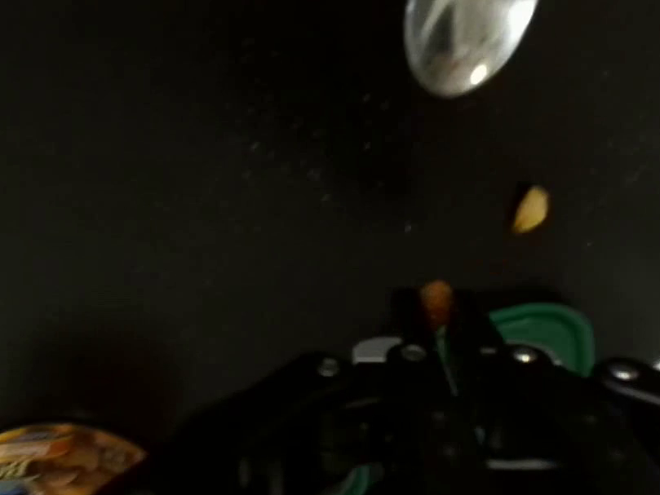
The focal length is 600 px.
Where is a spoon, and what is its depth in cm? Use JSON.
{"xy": [470, 7], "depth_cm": 14.5}
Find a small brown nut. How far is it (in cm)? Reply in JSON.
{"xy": [532, 211], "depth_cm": 19.8}
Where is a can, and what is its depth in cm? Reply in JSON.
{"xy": [38, 468], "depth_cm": 21.6}
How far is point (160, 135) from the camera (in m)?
0.176
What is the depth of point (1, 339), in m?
0.213
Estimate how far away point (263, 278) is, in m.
0.209
